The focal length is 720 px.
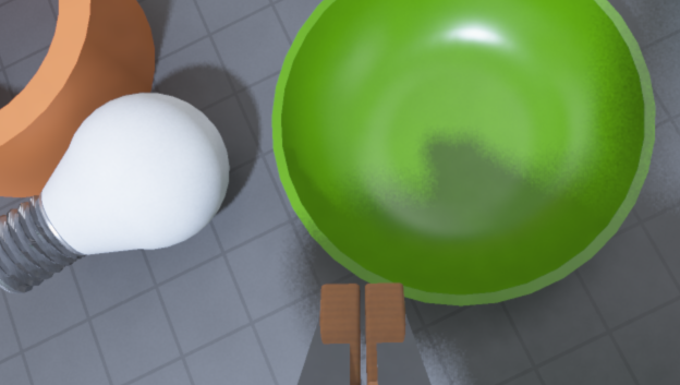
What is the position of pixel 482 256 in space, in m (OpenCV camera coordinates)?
(0.046, 0.021, 0.228)

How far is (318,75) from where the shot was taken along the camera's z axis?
0.792 feet

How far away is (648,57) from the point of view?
0.242m

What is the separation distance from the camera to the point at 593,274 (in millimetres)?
231

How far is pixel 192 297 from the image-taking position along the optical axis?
254 millimetres

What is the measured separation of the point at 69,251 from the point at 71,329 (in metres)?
0.041

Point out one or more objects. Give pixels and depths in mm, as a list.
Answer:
- bulb (113, 192): 214 mm
- bowl (463, 122): 245 mm

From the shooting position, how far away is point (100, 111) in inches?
8.83

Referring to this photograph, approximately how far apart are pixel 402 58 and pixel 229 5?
0.237 ft

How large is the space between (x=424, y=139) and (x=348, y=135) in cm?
2.6

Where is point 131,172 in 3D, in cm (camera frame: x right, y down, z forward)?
(-6.1, -0.6, 21.3)

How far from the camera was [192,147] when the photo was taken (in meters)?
0.221

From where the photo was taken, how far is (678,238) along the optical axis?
0.751 ft

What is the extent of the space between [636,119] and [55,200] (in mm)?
179

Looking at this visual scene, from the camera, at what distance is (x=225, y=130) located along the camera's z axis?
0.867ft
